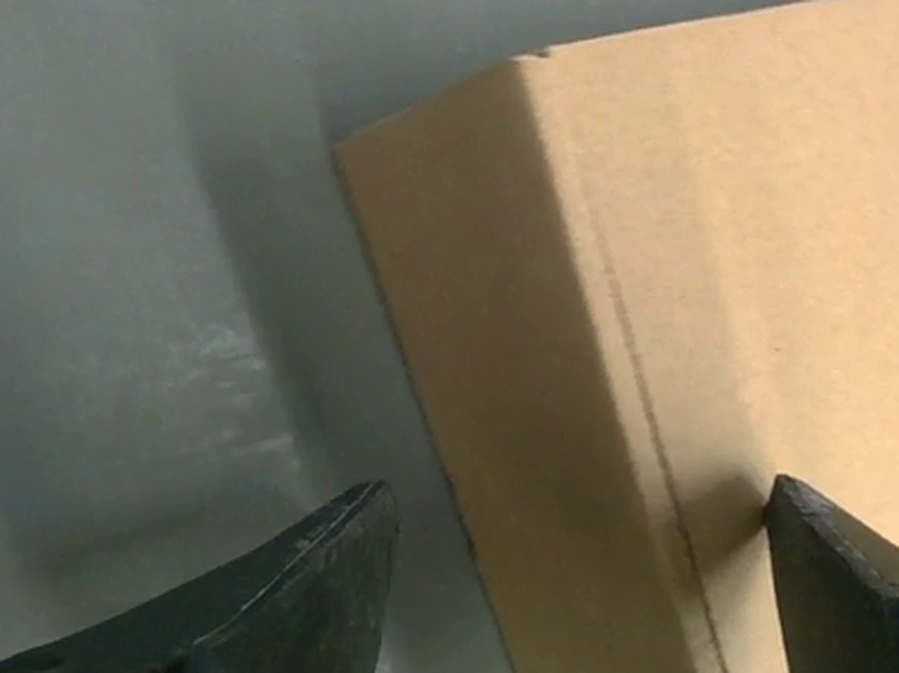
(1) Does the end effector need a leftward or rightward shift to align with the box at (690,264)?
Solution: right
(2) Tell me the along-axis distance from the gripper's tips to the box.
Solution: approx. 0.024 m
